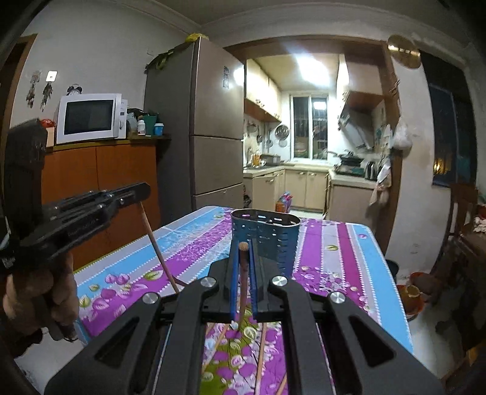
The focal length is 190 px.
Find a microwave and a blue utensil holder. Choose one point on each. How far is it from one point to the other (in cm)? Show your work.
Microwave: pixel (97, 115), depth ≈ 62.2 cm
Blue utensil holder: pixel (275, 231), depth ≈ 34.6 cm
Offset across the image ≈ 90.6 cm
Depth offset = 62.2 − 34.6 = 27.6 cm
Total distance = √(offset across the image² + depth offset²) = √(90.6² + 27.6²) = 94.7 cm
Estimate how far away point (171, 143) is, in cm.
109.2
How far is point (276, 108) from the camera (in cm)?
301.1
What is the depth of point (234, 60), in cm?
114.2
